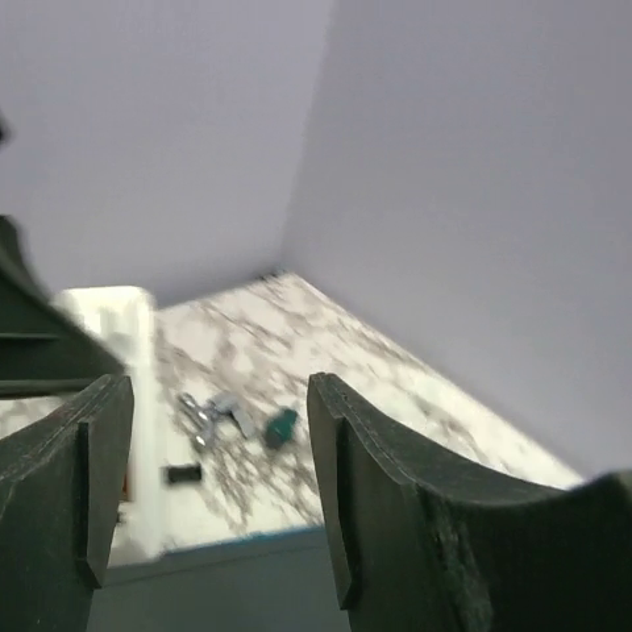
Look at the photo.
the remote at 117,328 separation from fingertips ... 0.115 m
